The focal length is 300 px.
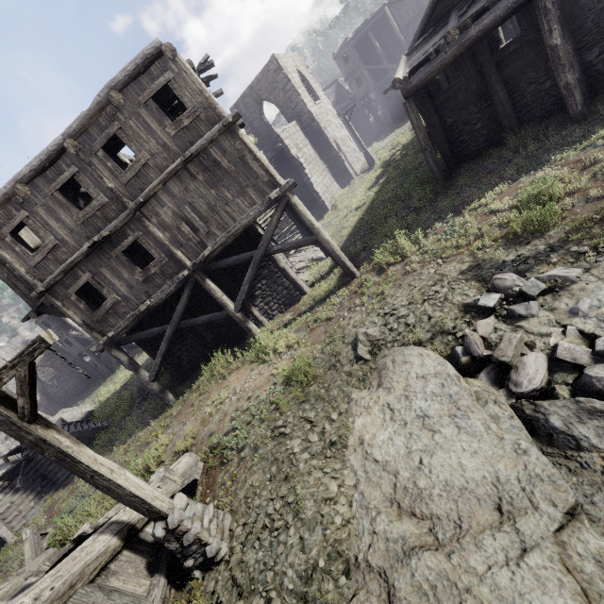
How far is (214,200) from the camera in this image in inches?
432

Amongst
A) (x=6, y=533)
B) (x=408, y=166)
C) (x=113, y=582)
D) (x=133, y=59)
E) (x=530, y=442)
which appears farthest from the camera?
(x=408, y=166)

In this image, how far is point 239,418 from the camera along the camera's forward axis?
8.70 meters

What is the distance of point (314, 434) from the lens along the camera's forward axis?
21.8ft

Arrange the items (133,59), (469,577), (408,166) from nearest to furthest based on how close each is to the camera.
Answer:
(469,577) → (133,59) → (408,166)

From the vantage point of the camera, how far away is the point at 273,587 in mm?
4449

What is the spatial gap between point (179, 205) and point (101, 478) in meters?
8.80

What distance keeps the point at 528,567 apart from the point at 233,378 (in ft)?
31.6

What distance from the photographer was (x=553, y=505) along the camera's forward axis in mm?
3566

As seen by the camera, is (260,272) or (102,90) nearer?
(102,90)

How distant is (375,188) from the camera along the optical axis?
22000mm

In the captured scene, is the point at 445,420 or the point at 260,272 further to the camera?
the point at 260,272

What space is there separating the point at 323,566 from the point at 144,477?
681 cm

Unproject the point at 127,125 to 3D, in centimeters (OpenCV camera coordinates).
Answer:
(-576, -585, 998)

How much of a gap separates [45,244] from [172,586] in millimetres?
11071

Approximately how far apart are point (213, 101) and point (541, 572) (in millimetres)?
13001

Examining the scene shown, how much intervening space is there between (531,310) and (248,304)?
11.0 m

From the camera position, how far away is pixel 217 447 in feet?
26.6

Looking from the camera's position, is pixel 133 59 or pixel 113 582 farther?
pixel 133 59

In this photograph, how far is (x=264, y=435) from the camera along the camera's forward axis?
24.1 feet

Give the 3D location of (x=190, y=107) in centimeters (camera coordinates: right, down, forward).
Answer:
(-371, -646, 1002)

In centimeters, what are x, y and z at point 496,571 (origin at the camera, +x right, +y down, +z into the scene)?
(217, 300, 337)

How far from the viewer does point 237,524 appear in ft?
18.9
